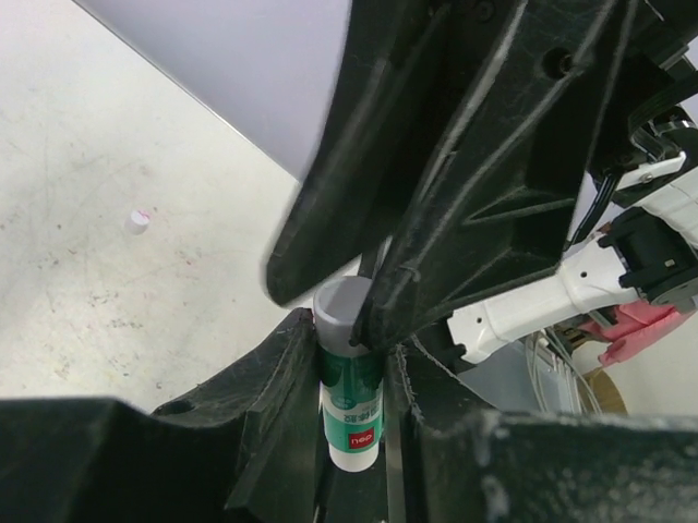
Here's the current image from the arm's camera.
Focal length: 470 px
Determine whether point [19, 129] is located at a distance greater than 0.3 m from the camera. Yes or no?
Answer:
Yes.
